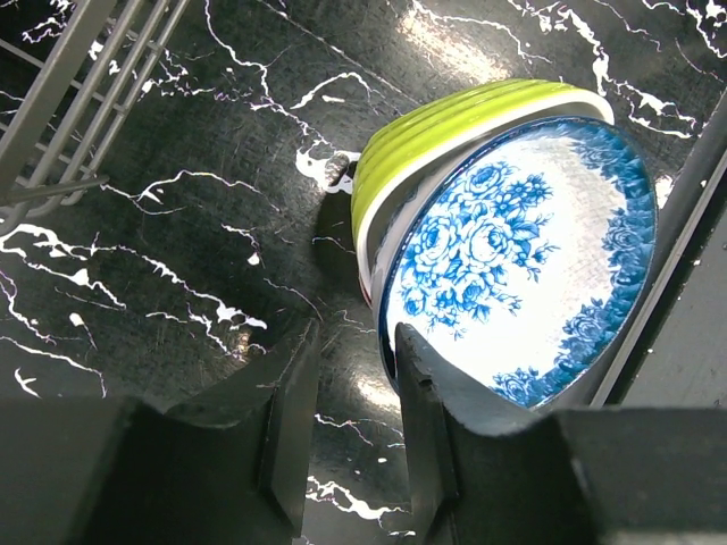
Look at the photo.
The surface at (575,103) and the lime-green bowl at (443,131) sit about 5 centimetres from each other.
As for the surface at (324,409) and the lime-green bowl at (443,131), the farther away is the surface at (324,409).
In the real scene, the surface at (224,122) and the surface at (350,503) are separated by 22 centimetres, point to point.
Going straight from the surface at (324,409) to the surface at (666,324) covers 22 centimetres.
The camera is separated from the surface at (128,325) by 22 centimetres.
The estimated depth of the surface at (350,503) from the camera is 25 centimetres.
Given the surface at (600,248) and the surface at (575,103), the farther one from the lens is the surface at (600,248).
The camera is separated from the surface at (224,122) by 22 centimetres.
